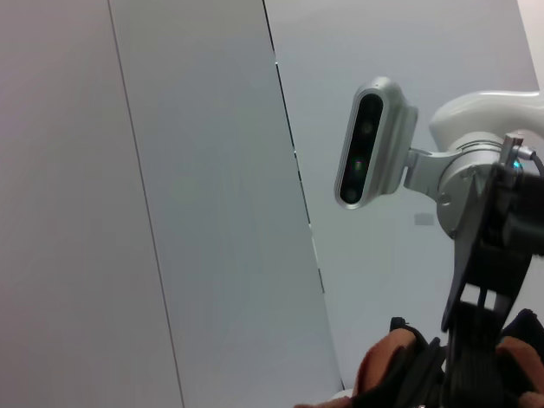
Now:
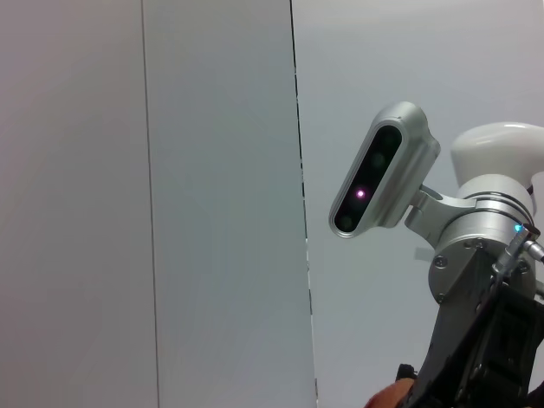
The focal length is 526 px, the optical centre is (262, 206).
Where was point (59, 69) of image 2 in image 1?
[43, 95]
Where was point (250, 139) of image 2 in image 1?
[240, 134]
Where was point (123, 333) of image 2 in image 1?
[139, 334]
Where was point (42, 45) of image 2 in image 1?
[23, 75]
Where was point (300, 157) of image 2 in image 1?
[292, 145]
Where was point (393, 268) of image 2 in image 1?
[397, 240]
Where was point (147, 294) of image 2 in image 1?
[158, 295]
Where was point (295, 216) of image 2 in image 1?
[296, 203]
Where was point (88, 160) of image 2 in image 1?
[83, 177]
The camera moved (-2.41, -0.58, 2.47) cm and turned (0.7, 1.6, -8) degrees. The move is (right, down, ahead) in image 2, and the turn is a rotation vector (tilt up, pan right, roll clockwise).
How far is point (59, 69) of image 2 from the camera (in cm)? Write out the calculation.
In image 1: (43, 95)
Lens distortion: small
Without the rotation = (43, 95) rotated by (-0.7, -1.6, 8) degrees = (44, 70)
Disparity in x = 44 − 59 = -15 px
Pixels from centre = 44 − 262 = -218 px
Depth = (focal length × move right − pixels from centre × move ahead) / disparity = (526 × (-2.41) − (-218) × 2.47) / (-15) = (-1267.66 − (-538.46)) / (-15) = -729.2 / (-15) = 48.6 cm
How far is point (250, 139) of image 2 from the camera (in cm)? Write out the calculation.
In image 1: (240, 134)
Lens distortion: small
Without the rotation = (240, 134) rotated by (-0.7, -1.6, 8) degrees = (235, 137)
Disparity in x = 235 − 250 = -15 px
Pixels from centre = 235 − 262 = -27 px
Depth = (focal length × move right − pixels from centre × move ahead) / disparity = (526 × (-2.41) − (-27) × 2.47) / (-15) = (-1267.66 − (-66.69)) / (-15) = -1200.97 / (-15) = 80.1 cm
